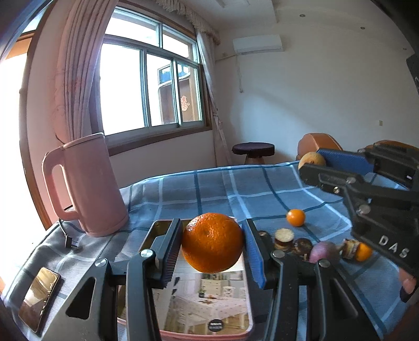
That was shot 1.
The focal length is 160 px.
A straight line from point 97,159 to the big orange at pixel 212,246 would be 32 cm long.
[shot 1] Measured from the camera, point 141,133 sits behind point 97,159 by 105 cm.
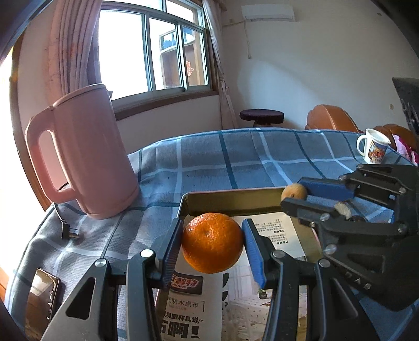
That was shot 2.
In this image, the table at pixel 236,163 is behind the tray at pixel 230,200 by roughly 13 cm.
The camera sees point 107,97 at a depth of 21 cm.
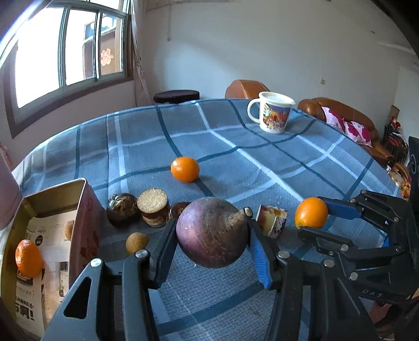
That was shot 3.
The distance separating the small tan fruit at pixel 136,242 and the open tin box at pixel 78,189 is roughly 11 cm.
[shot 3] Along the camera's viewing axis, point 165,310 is 10 cm out.
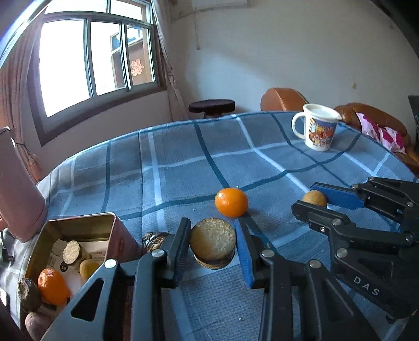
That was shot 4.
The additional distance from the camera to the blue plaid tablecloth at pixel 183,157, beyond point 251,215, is 11 cm.
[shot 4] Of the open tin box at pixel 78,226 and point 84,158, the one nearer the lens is the open tin box at pixel 78,226.
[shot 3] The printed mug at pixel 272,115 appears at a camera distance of 36 cm.
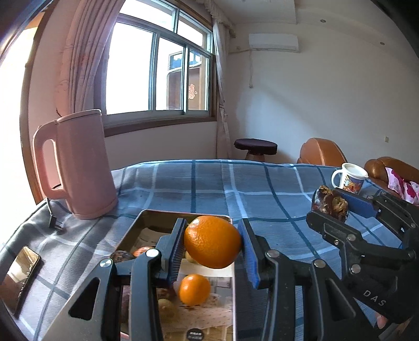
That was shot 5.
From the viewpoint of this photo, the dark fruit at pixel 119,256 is 15 cm away.
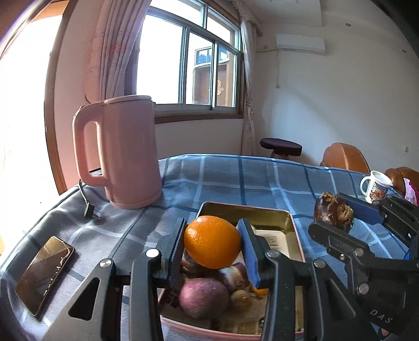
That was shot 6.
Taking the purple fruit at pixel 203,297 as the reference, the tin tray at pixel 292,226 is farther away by 10 cm.
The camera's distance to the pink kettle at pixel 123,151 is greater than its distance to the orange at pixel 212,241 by 18 cm.
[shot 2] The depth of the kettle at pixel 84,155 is 19 cm.
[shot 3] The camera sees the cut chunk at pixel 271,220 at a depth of 14 cm.
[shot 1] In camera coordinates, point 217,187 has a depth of 44 cm.
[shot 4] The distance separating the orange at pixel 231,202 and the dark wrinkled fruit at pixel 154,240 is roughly 9 cm.
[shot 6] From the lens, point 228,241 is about 9 cm away.
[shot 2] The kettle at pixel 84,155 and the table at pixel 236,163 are 30 cm apart.
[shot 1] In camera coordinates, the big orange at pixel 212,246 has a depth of 10 cm.
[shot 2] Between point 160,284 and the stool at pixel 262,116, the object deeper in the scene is the stool at pixel 262,116.
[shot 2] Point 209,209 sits 23 cm from the camera.
